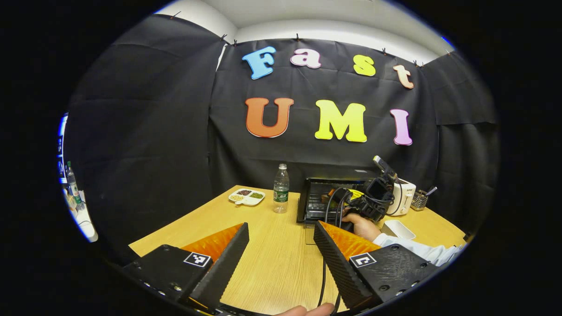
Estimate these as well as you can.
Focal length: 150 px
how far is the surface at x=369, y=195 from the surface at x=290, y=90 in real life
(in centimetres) 81.7 centimetres.
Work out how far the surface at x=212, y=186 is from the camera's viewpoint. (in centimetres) 92.0 centimetres.
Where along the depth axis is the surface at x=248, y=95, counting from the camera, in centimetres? 87.9 centimetres.
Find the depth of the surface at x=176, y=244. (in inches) 10.2 inches.
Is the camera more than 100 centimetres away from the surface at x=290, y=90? No.
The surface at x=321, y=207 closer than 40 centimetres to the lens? No.
